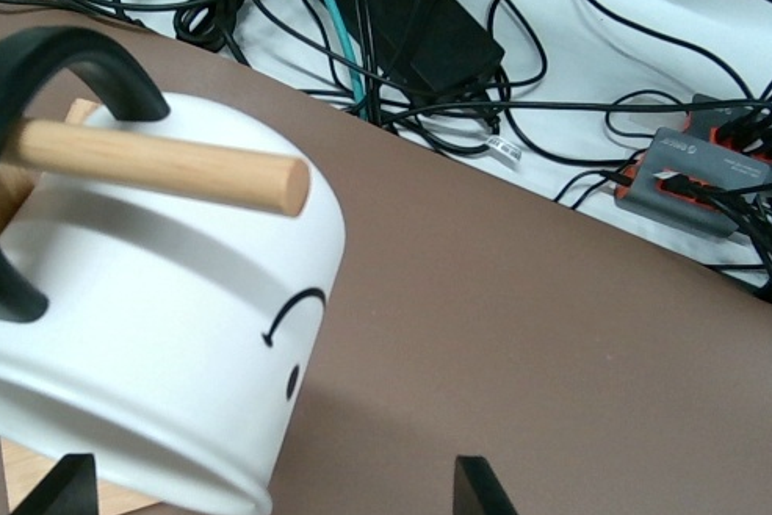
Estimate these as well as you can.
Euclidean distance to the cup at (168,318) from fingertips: 0.066 m
